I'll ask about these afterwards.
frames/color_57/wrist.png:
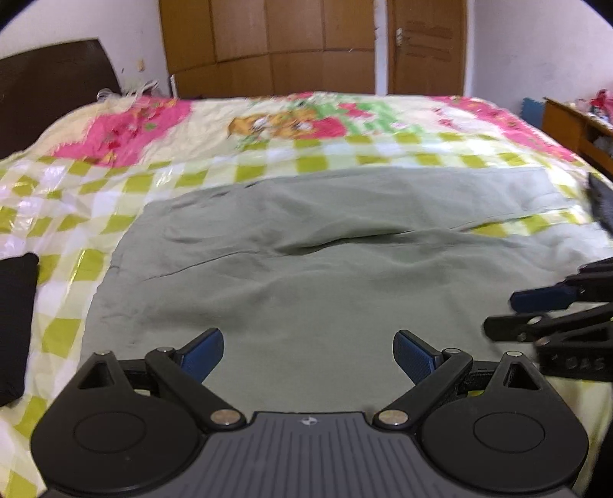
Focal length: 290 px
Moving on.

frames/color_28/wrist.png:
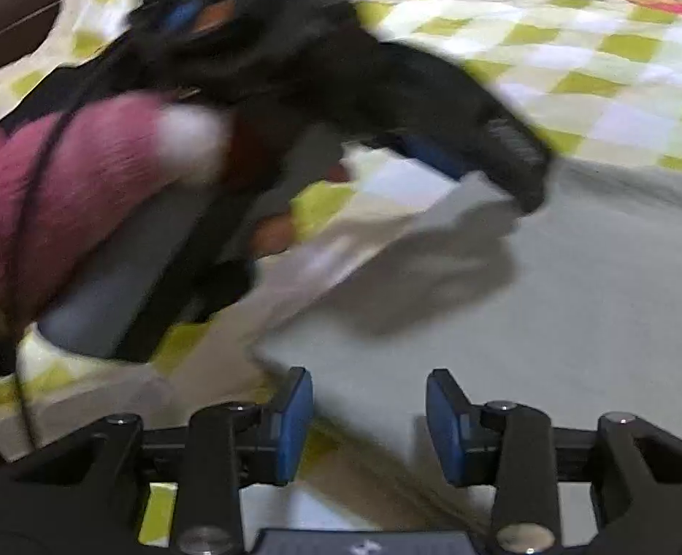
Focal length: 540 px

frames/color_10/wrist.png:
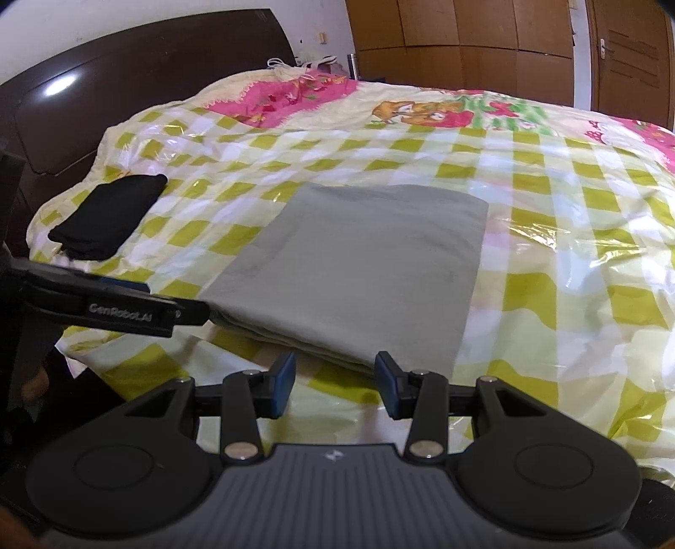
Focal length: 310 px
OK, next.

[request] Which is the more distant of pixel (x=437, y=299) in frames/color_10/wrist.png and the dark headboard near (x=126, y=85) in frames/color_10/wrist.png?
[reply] The dark headboard near (x=126, y=85) in frames/color_10/wrist.png.
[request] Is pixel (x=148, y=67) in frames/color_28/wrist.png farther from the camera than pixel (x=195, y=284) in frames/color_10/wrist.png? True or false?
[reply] False.
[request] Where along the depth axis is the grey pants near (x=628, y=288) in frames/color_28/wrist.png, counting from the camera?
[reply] 0.208m.
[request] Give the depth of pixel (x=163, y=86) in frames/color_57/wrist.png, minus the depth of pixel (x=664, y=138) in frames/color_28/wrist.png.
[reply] 1.079m.
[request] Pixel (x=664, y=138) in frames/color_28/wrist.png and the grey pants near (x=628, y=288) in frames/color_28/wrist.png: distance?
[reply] 0.164m.
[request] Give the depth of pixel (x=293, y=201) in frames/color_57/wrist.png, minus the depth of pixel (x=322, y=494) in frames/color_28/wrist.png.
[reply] 0.138m.
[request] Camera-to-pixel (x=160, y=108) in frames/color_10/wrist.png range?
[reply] 0.748m.
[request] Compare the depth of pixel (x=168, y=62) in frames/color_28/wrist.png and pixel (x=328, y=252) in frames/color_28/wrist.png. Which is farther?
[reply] Pixel (x=328, y=252) in frames/color_28/wrist.png.
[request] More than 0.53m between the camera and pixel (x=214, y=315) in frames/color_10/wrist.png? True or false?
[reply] False.
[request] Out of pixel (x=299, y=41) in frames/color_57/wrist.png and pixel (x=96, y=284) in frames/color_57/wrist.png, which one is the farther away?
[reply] Pixel (x=299, y=41) in frames/color_57/wrist.png.
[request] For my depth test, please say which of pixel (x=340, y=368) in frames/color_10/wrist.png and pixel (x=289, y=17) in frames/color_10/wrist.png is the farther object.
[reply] Pixel (x=289, y=17) in frames/color_10/wrist.png.
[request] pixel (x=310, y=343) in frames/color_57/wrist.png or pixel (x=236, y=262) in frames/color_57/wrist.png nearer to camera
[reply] Pixel (x=310, y=343) in frames/color_57/wrist.png.
